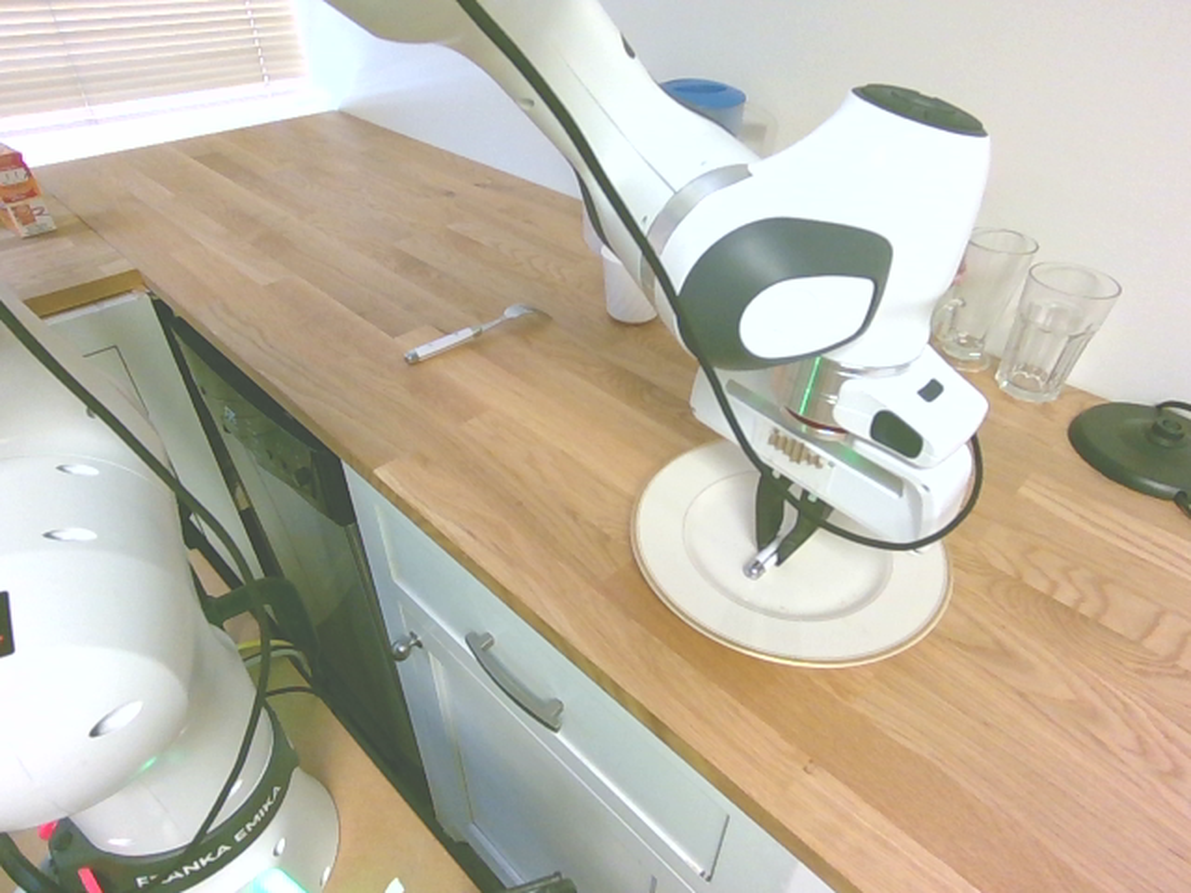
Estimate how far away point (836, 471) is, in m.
0.485
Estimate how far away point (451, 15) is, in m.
0.238
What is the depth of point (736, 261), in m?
0.331
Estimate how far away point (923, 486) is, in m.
0.435
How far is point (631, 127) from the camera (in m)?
0.396
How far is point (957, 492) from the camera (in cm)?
43.5
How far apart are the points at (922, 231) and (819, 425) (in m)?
0.140
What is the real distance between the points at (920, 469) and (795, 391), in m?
0.084
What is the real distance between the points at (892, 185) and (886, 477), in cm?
18.9
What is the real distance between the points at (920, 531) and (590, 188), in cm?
28.8
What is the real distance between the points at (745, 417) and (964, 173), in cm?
21.9
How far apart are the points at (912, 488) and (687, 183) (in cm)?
23.0
